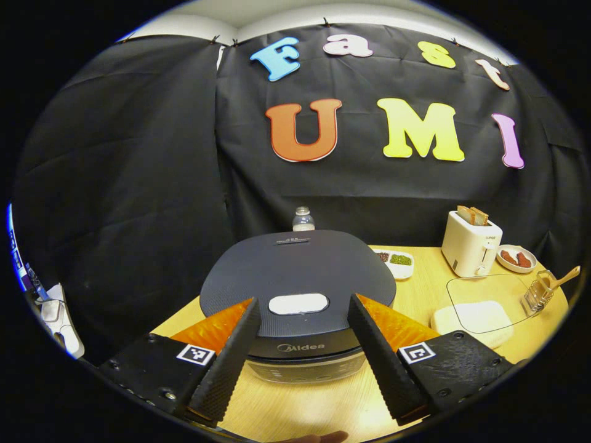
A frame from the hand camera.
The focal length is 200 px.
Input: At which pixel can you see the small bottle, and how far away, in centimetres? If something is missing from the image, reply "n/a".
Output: [303, 219], 50.9 cm
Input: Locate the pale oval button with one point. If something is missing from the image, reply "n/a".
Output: [298, 303]
